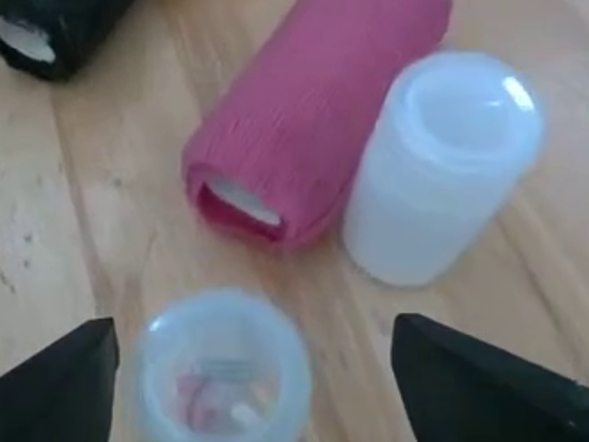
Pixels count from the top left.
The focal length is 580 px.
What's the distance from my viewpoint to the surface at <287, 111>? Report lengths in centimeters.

around 15.1 centimeters

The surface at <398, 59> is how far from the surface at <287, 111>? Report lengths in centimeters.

around 4.1 centimeters

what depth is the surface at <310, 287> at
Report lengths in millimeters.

around 167 millimeters

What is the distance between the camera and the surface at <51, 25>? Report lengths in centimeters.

around 17.0 centimeters

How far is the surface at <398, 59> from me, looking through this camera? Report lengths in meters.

around 0.172 meters

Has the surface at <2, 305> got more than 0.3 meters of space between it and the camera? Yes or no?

no

